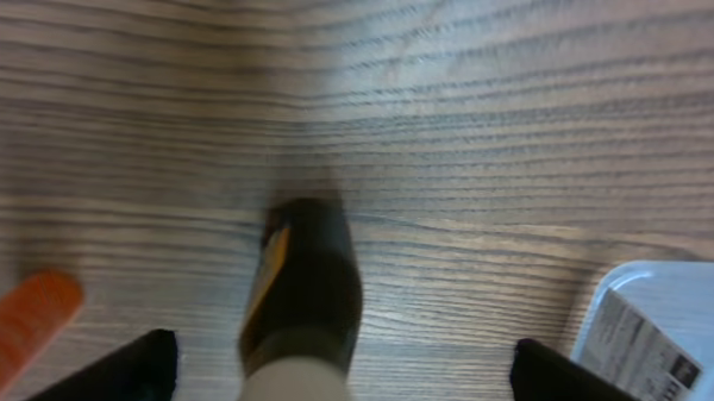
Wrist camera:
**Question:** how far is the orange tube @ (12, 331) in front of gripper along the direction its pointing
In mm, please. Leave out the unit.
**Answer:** 40

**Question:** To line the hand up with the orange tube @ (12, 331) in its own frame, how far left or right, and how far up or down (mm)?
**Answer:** left: 125, then down: 31

